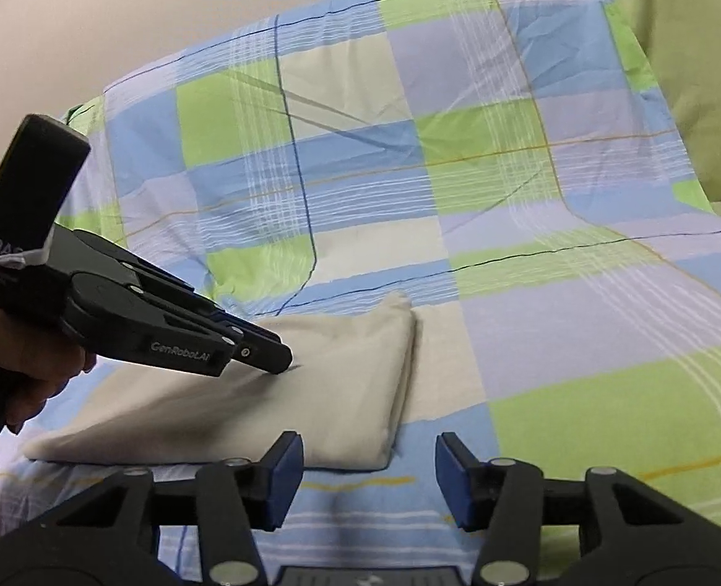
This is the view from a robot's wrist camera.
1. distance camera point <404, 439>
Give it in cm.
I'd estimate 20.8 cm.
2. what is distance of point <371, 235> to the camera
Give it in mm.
Roughly 621 mm from the viewpoint.
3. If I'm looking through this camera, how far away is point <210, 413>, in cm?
It's roughly 25.7 cm from the lens.
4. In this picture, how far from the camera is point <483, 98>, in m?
It's roughly 0.592 m from the lens.
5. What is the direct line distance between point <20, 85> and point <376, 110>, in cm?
Around 112.3 cm, point to point.
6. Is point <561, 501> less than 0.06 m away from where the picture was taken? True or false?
False.
